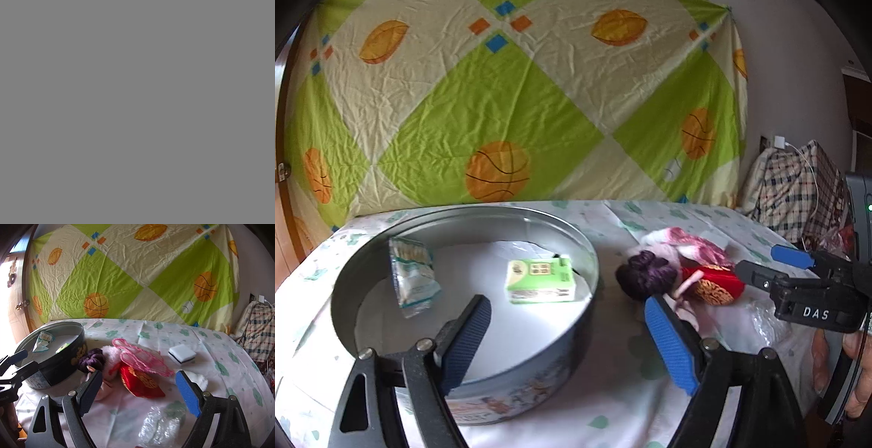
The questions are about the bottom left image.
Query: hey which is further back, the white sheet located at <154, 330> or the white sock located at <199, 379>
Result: The white sheet.
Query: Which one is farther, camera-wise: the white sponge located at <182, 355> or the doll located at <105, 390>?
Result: The white sponge.
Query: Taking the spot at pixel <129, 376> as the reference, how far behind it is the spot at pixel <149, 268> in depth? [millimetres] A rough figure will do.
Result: Around 219 mm.
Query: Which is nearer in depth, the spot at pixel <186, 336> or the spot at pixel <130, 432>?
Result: The spot at pixel <130, 432>.
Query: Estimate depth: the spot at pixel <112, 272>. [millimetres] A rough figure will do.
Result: Around 385 mm.
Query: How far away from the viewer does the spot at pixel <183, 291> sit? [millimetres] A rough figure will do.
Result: Around 422 mm.
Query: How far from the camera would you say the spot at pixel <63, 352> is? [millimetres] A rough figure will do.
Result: Around 176 mm.
